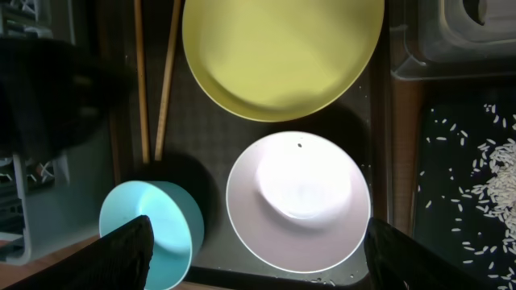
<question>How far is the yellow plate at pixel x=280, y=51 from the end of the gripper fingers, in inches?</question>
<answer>8.0 in</answer>
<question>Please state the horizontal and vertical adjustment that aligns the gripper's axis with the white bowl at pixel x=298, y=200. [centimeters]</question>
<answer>Right 4.2 cm, down 8.8 cm</answer>
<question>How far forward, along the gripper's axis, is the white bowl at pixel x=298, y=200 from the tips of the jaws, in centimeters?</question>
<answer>14.1 cm</answer>
